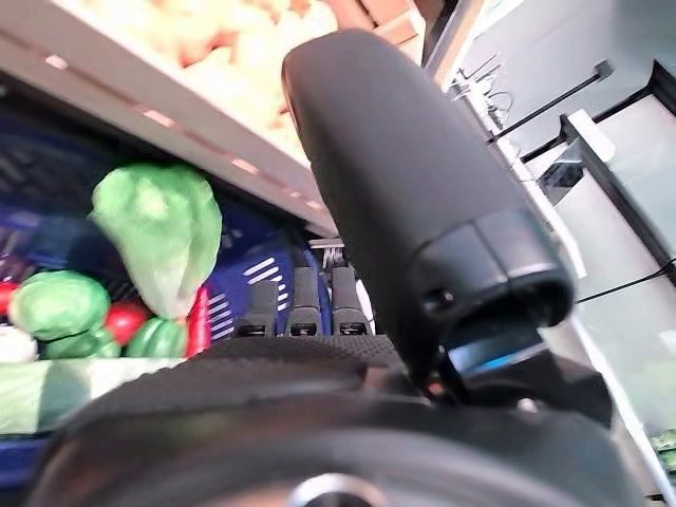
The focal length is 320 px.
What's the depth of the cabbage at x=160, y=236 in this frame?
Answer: 13.7 in
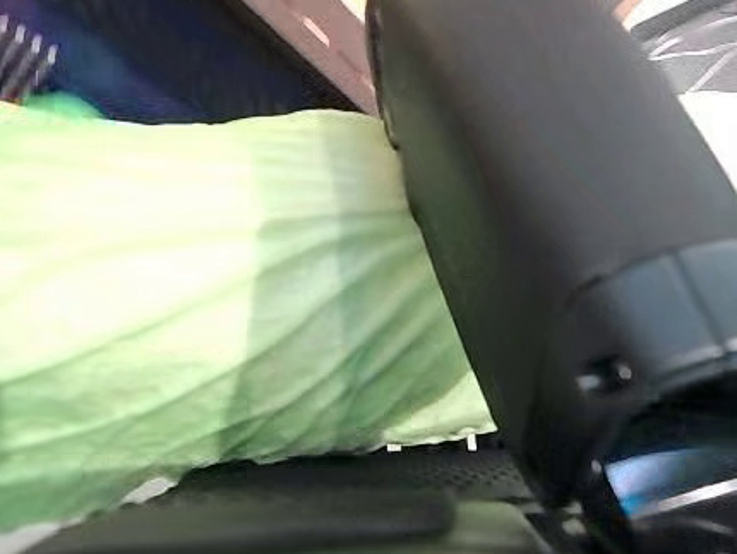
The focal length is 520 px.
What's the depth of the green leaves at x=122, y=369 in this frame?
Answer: 3.6 in
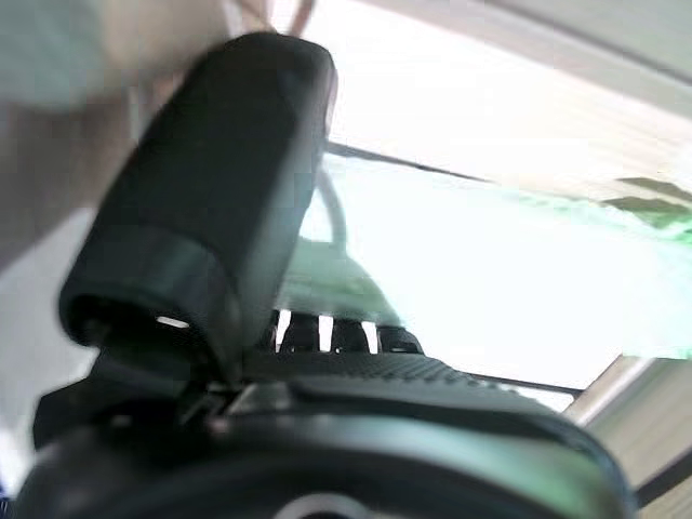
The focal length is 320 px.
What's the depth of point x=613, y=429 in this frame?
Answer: 10.1 in
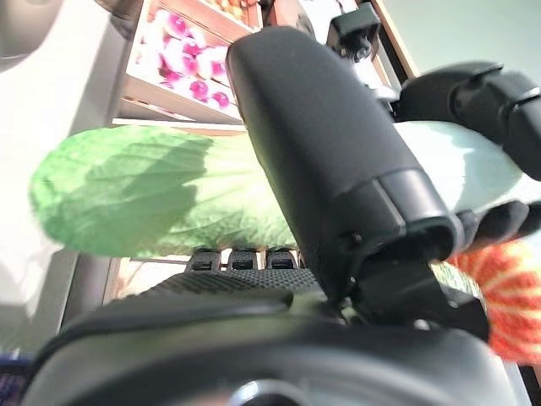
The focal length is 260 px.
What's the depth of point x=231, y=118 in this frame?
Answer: 26.0 in
